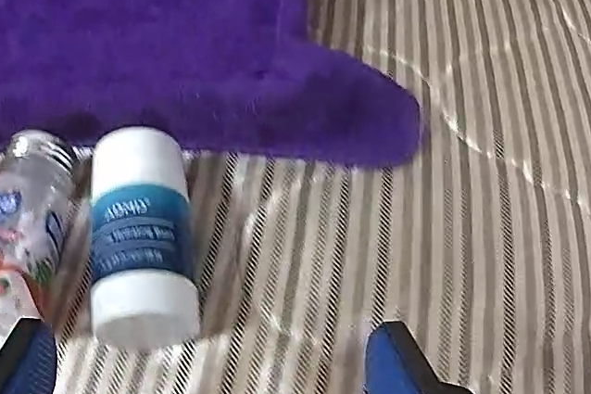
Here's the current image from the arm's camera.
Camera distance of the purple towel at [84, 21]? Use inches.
11.9 in
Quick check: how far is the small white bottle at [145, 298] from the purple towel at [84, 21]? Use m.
0.187 m
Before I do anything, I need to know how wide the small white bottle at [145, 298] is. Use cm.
3.3 cm
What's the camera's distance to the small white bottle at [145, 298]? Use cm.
17.2 cm
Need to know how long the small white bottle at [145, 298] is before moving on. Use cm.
8.0 cm
